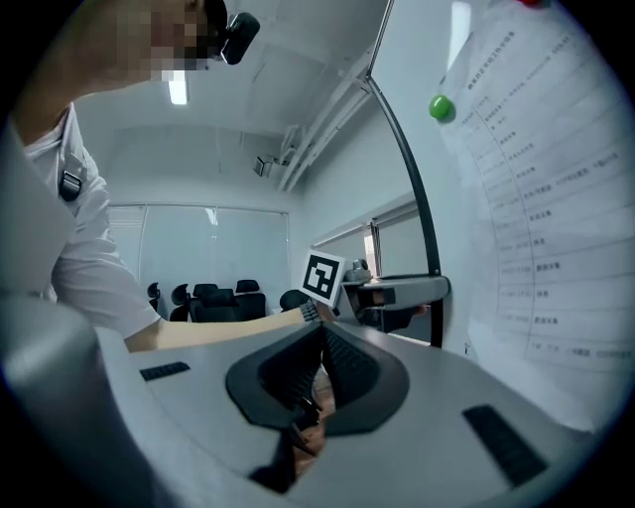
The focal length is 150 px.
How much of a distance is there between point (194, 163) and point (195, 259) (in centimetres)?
161.7

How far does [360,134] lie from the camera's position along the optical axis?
1341 mm

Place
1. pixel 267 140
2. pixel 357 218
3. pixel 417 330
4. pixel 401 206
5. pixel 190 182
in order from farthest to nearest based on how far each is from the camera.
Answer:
pixel 267 140 > pixel 190 182 > pixel 357 218 > pixel 401 206 > pixel 417 330

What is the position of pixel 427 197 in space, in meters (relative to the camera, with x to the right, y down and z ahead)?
(0.143, -0.071, 0.169)

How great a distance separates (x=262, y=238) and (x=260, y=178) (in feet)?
3.590

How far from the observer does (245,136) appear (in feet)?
7.411

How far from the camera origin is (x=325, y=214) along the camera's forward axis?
1.988 m

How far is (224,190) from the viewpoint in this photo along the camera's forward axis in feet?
6.855

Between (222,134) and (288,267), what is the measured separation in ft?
9.036

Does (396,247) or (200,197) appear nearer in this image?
(396,247)

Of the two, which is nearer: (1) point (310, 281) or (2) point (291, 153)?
(1) point (310, 281)

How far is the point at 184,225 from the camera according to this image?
1.764m

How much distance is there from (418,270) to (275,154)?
9.734 ft

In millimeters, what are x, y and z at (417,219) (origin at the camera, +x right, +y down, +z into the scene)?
(758, -244, 1034)

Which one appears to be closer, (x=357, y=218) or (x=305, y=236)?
(x=357, y=218)

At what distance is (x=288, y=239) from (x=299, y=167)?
3.831ft

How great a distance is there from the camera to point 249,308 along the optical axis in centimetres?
184.9

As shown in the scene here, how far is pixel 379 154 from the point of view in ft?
3.872

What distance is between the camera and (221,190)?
6.777 ft

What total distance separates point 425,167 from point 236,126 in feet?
9.928

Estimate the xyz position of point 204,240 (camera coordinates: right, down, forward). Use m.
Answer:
(-1.695, -0.156, 1.898)

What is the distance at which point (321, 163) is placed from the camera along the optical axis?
205.9cm

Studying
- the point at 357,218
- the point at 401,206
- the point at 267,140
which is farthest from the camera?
the point at 267,140
